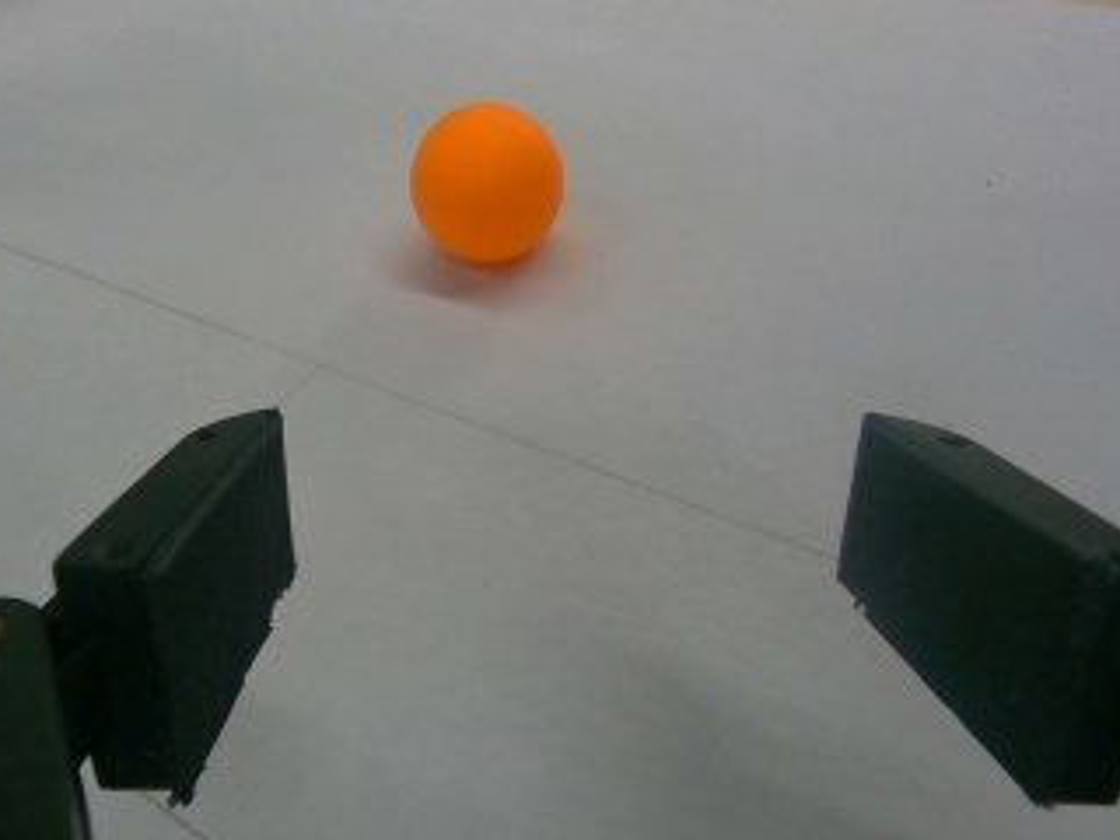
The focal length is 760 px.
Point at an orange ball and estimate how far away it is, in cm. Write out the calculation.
Pixel: (488, 166)
Edges: (486, 103), (486, 260)
Apparent size = 260 - 103 = 157 px
Real size ≈ 3.9 cm
Depth = focal length × real size / apparent size = 760 × 3.9 / 157 = 18.9 cm
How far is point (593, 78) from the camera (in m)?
0.287
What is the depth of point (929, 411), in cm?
16.5
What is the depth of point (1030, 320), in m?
0.183
